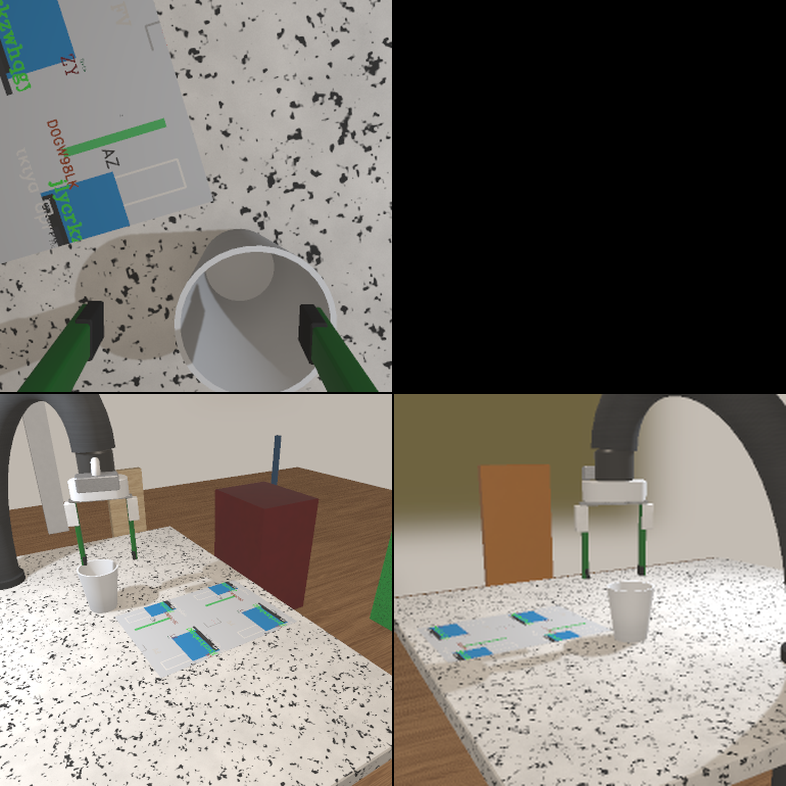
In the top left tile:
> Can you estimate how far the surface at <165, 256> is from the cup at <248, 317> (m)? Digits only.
0.073
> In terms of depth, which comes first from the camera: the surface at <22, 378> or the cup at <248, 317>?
cup at <248, 317>
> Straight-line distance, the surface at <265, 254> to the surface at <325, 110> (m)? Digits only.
0.112
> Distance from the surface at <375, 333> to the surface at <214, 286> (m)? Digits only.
0.128
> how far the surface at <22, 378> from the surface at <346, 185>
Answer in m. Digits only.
0.285
